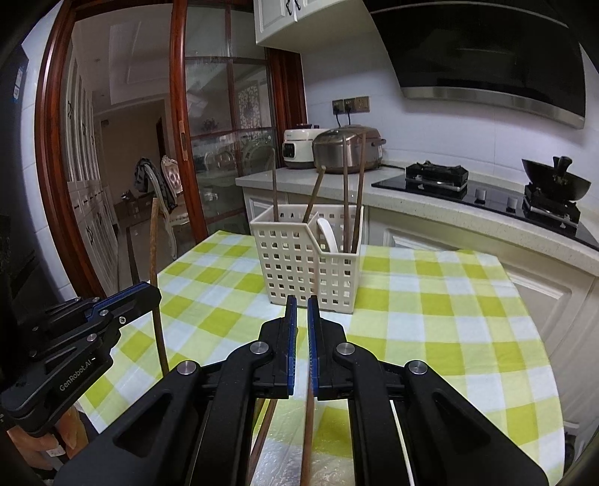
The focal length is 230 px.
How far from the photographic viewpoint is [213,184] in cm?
124.7

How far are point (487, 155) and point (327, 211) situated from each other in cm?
93.7

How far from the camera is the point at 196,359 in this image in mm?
275

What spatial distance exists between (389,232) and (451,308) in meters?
0.373

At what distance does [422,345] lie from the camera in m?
0.264

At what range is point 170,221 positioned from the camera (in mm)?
2070

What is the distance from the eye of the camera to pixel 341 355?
7.6cm

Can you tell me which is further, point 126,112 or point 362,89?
point 126,112

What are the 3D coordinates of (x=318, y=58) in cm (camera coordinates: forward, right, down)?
(111.4, 10.9, -120.7)

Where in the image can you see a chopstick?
[307,430]

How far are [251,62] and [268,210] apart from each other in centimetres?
139.3

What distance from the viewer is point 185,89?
901 mm

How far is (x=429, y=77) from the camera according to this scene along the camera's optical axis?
0.659 meters

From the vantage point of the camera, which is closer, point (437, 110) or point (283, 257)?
point (283, 257)

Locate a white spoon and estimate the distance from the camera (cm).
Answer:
[326,232], 34.7 cm

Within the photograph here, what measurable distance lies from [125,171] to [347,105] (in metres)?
4.890

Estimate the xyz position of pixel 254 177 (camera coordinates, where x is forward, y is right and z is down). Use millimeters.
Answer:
(1140, -240, -363)

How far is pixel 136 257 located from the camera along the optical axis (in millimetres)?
2382

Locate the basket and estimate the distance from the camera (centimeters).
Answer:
(300, 262), 32.1 centimeters

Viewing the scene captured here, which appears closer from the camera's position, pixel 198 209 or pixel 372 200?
pixel 372 200
